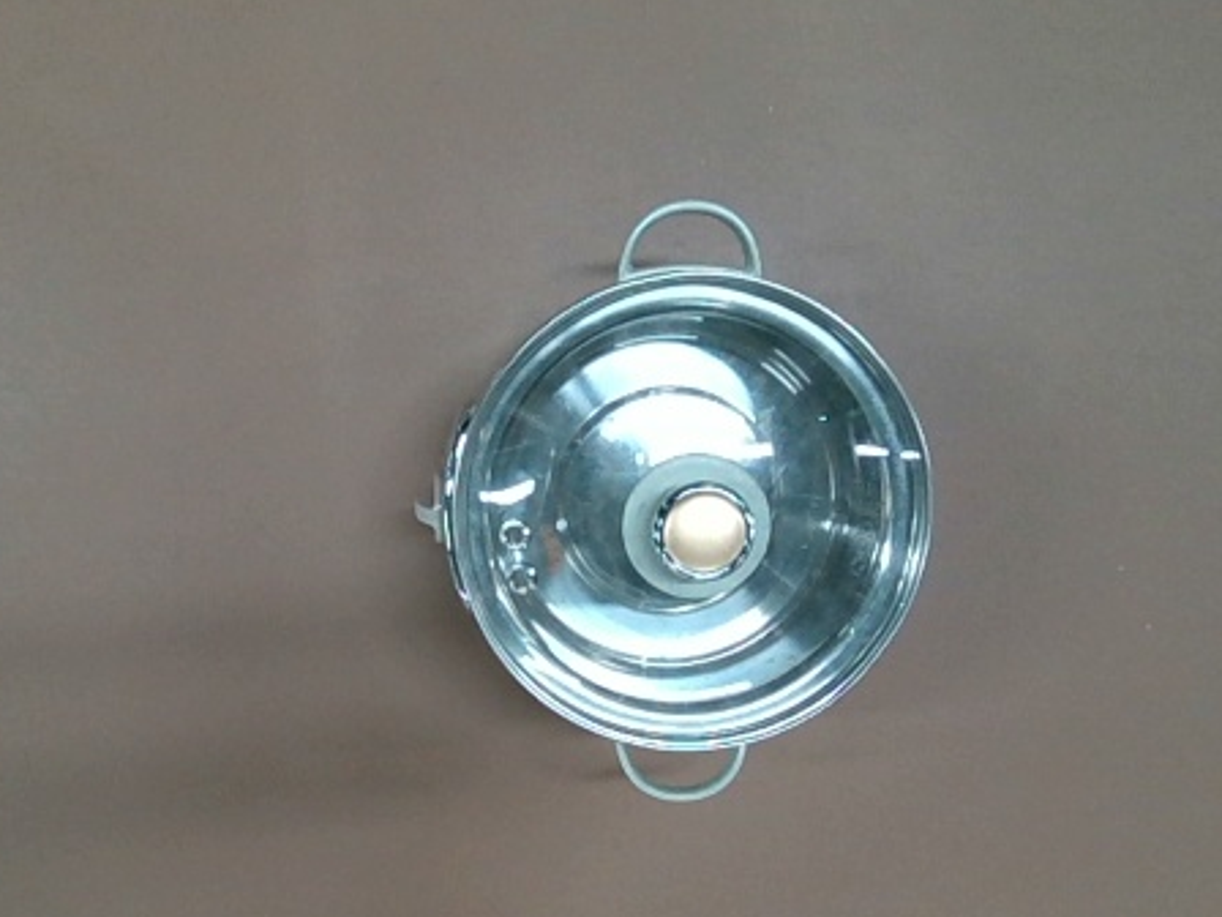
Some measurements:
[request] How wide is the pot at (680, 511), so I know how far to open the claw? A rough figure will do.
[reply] 0.25 meters.
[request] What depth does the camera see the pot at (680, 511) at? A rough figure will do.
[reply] 0.48 meters.
